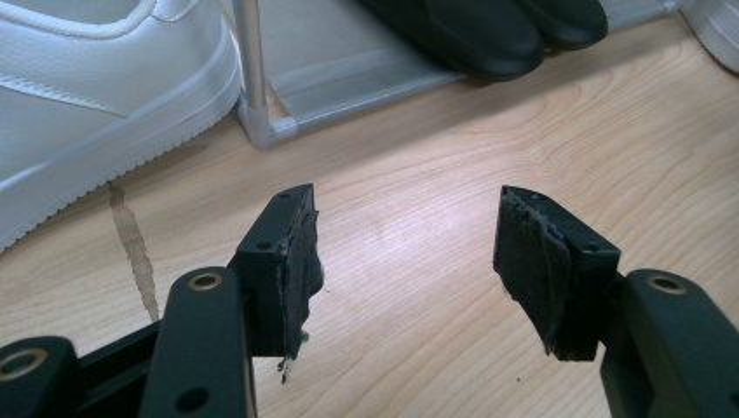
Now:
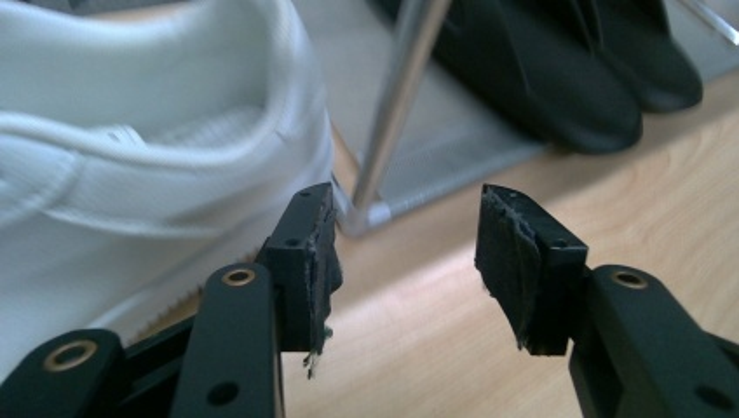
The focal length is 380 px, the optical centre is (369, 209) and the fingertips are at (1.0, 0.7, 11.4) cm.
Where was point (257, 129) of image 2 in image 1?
[131, 11]
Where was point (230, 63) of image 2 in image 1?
out of view
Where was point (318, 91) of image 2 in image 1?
out of view
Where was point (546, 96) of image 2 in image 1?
[450, 23]
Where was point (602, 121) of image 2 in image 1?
[507, 47]
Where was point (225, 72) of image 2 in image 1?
out of view
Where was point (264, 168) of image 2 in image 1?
[143, 46]
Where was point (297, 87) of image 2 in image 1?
out of view
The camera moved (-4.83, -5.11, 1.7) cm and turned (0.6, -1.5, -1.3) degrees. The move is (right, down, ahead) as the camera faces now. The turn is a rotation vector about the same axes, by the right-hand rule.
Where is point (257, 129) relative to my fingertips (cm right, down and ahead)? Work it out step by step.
Match in image 1: (131, 11)
Lens distortion: small
Corrected for the turn = (131, 11) rotated by (-0.6, 1.5, 1.3) degrees = (150, 14)
Parallax in y = 14 - 129 = -115 px
Pixels from centre = 14 - 209 = -195 px
Depth = (focal length × move down - pixels from centre × move ahead) / parallax = (380 × (-5.11) - (-195) × 1.7) / (-115) = (-1941.8 - (-331.5)) / (-115) = -1610.3 / (-115) = 14.0 cm
Right of the camera = (x - centre x) × depth / focal length = (257 - 369) × 14.0 / 380 = -4.1 cm
Down from the camera = (y - centre y) × depth / focal length = (129 - 209) × 14.0 / 380 = -2.9 cm
From the fingertips = (right, down, depth) - fingertips = (-4.1, -2.9, 14.0) - (1.0, 0.7, 11.4) = (-5.1, -3.6, 2.6) cm
Is that point where the fingertips would close? no
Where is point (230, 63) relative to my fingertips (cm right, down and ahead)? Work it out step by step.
Match in image 1: out of view, so can't triangulate
Depth by eye ≈ 17.8 cm
Right of the camera = (x - centre x) × depth / focal length = (230 - 369) × 17.8 / 380 = -6.5 cm
Down from the camera = (y - centre y) × depth / focal length = (63 - 209) × 17.8 / 380 = -6.8 cm
From the fingertips = (right, down, depth) - fingertips = (-6.5, -6.8, 17.8) - (1.0, 0.7, 11.4) = (-7.5, -7.5, 6.4) cm
Is that point where the fingertips would close? no
